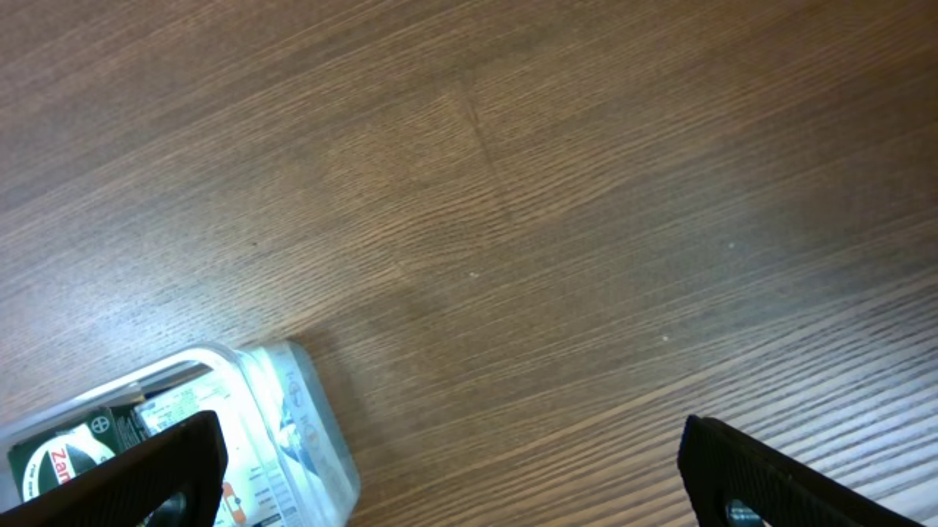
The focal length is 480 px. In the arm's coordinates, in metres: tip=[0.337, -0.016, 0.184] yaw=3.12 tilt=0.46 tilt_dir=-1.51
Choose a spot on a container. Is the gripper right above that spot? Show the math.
Container: pixel (290, 488)
Where the gripper would land: (480, 329)
Gap right in the picture: about -0.099 m
Gap up in the picture: about -0.080 m
Picture right, in the arm's axes = (cos(yaw), sin(yaw)) = (cos(3.12), sin(3.12)) = (-1.000, 0.022)
Picture up, in the arm's axes = (-sin(yaw), cos(yaw)) = (-0.022, -1.000)
Move = gap right * picture right + gap up * picture up = -0.099 * (-1.000, 0.022) + (-0.080) * (-0.022, -1.000) = (0.101, 0.078) m
Goal = tip + move = (0.337, -0.016) + (0.101, 0.078) = (0.438, 0.062) m
Distance to move = sqrt(0.101^2 + 0.078^2) = 0.128 m
Lined up (within 0.02 m)? 0.128 >= 0.02, so no
